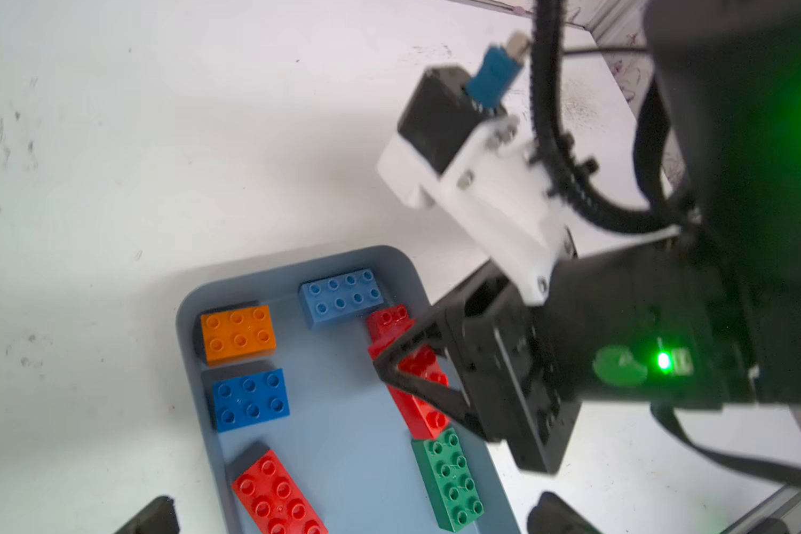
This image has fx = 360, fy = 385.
The gripper tips — how far from the blue-grey plastic tray near x=350, y=426 in centimeters? Roughly is fine. Leave out the unit. 19
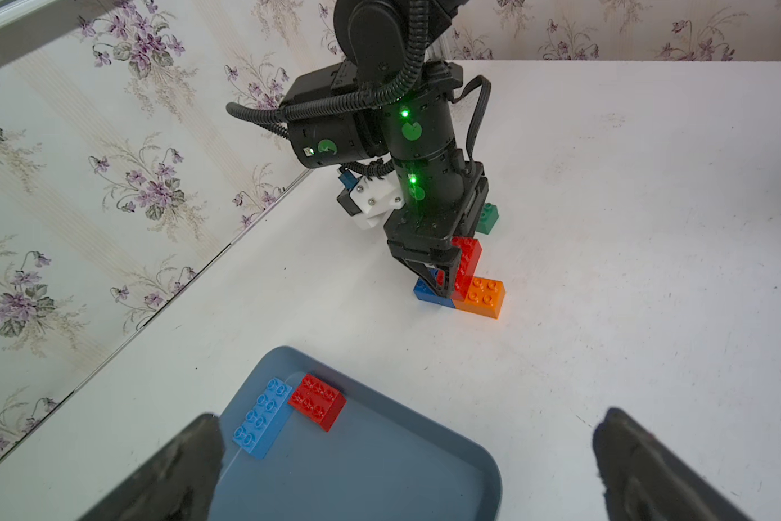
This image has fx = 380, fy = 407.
The gripper tips — how far from the orange brick near x=481, y=293 in centimeters? Roughly is fine. Leave out the unit. 31
